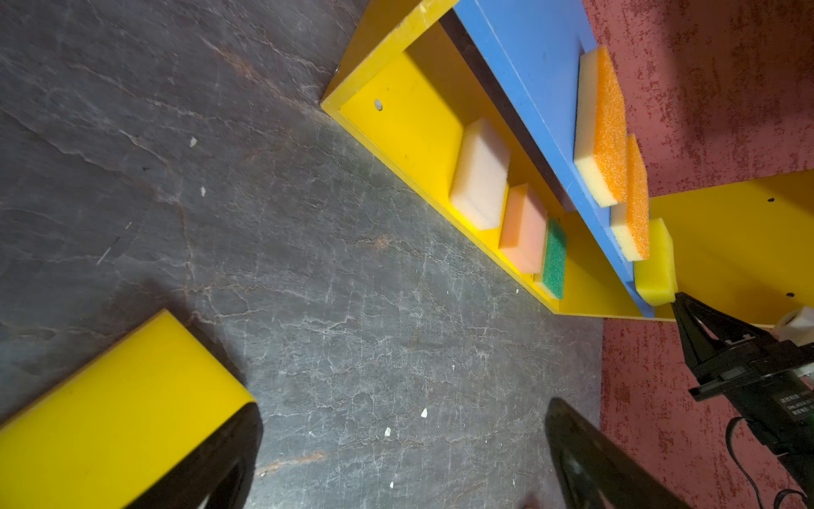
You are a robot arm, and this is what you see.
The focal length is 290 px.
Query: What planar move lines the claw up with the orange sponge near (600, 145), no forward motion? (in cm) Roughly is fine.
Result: right 15 centimeters, then up 6 centimeters
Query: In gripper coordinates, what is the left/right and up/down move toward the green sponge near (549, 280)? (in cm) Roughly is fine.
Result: right 24 centimeters, then down 16 centimeters
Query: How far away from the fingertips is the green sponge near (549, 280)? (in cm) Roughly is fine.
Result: 44 centimeters
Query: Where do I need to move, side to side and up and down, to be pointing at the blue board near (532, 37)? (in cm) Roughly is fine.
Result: right 9 centimeters, then up 12 centimeters
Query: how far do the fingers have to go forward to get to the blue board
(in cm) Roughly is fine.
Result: 17 centimeters
